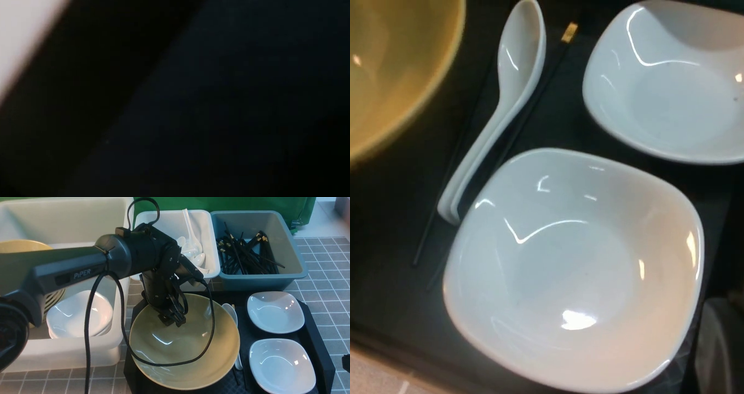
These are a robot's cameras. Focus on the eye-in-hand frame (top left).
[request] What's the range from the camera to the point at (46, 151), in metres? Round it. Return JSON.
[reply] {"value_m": 0.17}
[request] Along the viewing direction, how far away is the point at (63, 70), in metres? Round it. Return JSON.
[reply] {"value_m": 0.16}
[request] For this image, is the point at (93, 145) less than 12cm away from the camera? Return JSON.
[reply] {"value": false}
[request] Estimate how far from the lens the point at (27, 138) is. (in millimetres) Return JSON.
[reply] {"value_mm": 166}
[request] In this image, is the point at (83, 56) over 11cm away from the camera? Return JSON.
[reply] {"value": true}
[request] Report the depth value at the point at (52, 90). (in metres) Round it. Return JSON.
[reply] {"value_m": 0.16}
